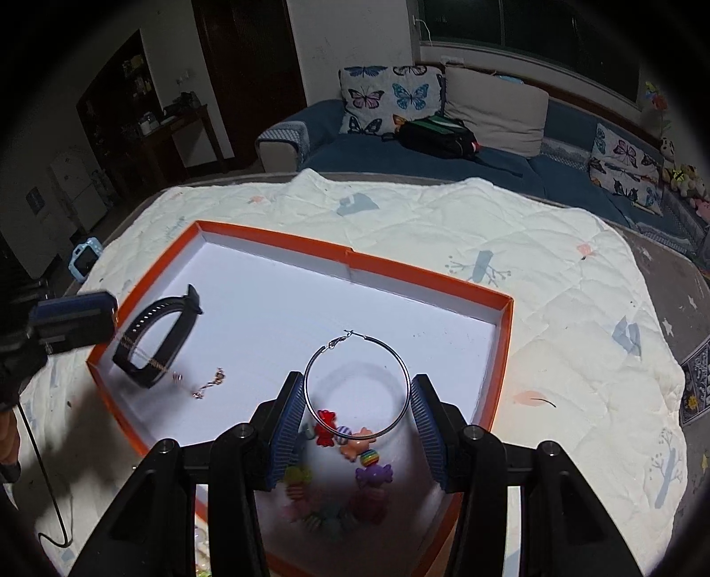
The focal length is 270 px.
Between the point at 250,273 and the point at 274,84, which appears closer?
the point at 250,273

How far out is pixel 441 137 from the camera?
1038 mm

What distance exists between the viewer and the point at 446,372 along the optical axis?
0.517 ft

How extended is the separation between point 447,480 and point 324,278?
0.173 meters

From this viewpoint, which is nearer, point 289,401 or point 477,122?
point 289,401

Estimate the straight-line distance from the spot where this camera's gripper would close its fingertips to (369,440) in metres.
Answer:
0.038

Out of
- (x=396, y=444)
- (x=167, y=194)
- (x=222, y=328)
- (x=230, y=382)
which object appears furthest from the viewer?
(x=167, y=194)

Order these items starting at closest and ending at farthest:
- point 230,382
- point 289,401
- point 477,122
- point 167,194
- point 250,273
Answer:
1. point 289,401
2. point 230,382
3. point 250,273
4. point 167,194
5. point 477,122

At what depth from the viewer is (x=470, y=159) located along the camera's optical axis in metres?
1.069

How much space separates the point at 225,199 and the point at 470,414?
15.13 inches

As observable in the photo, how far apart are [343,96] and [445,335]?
1759mm

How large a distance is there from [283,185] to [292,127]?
1.036 meters

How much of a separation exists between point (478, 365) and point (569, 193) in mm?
1298

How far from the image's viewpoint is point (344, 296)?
201 mm

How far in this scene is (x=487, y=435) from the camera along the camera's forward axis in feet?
0.238

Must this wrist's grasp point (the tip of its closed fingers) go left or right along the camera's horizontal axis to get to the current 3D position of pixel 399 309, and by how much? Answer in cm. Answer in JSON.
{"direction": "right", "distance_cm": 2.8}

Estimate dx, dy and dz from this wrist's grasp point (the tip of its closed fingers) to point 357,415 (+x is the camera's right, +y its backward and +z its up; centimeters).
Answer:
(0.0, -1.9, -2.6)

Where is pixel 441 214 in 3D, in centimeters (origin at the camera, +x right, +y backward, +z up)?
(8.3, -24.7, 9.1)

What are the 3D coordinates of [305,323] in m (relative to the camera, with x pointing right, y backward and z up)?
(-0.036, -0.190, -0.012)

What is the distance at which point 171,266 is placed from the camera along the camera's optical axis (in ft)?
0.764

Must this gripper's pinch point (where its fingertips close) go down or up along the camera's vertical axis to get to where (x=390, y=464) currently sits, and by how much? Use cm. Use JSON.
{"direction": "down", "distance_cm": 4.8}

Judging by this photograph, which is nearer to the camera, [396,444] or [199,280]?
[396,444]

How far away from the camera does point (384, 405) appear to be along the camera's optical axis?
151 mm

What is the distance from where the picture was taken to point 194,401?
6.31 inches

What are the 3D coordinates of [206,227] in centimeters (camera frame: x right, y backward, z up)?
(-15.9, -24.7, 8.4)

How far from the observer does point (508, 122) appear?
3.526 feet

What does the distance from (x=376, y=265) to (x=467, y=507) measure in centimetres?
15.9
